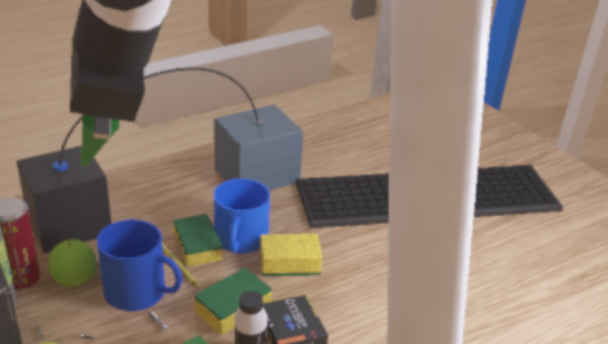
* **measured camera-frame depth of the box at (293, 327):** 103.8 centimetres.
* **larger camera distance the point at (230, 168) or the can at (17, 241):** The point at (230, 168).
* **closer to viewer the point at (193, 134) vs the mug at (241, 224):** The mug at (241, 224).
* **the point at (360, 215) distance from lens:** 128.4 centimetres.
